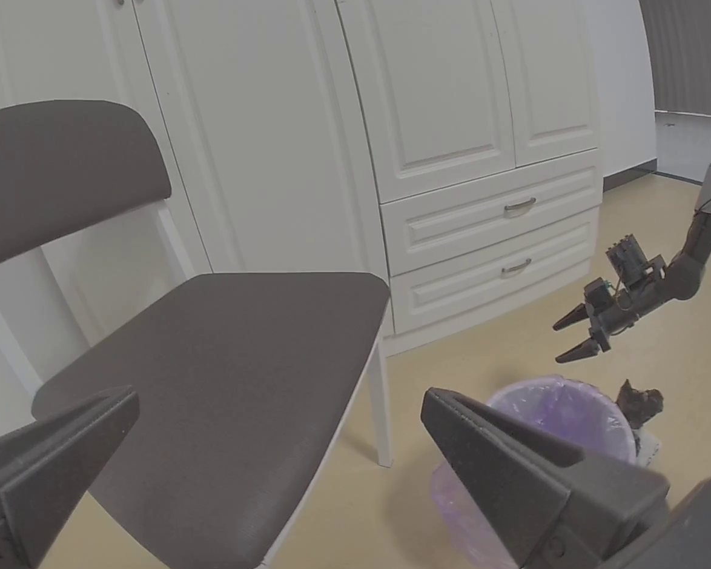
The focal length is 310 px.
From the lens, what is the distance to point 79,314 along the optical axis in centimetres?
58.2

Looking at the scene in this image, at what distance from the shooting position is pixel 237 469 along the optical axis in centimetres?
19.7

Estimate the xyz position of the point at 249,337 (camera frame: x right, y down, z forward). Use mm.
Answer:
(-115, 62, 337)

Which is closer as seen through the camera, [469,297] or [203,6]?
[203,6]

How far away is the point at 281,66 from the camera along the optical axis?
1.667 ft

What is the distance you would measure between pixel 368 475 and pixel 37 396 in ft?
1.946

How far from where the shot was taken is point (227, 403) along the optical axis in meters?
0.251

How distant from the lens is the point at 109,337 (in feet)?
1.193

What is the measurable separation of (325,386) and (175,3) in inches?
27.52

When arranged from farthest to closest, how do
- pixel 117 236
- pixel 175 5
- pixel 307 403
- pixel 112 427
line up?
1. pixel 117 236
2. pixel 175 5
3. pixel 307 403
4. pixel 112 427

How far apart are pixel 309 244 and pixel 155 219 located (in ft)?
1.090

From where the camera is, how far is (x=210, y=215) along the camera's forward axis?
59.3cm

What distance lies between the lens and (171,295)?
1.539 ft

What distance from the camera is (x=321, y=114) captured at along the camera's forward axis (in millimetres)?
574

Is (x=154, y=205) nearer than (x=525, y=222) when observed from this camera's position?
Yes

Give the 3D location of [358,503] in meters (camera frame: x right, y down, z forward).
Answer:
(0.024, 0.421, 0.556)

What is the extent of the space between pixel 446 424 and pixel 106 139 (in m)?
0.553

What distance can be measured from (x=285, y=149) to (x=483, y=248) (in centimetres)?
57.4

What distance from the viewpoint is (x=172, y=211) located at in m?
0.562

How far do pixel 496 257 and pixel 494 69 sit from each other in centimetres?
48.4

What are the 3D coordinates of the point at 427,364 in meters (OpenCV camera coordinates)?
(0.200, 0.218, 0.873)

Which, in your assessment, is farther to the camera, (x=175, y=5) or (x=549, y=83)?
(x=549, y=83)

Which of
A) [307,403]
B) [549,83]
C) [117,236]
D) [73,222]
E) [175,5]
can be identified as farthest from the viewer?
[549,83]
